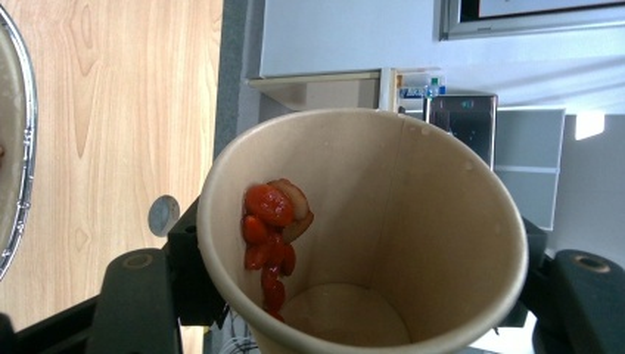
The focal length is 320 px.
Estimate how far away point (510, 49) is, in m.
1.227
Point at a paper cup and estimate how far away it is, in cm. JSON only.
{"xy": [404, 283], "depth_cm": 12.4}
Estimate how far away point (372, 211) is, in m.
0.128
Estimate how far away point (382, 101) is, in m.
1.394
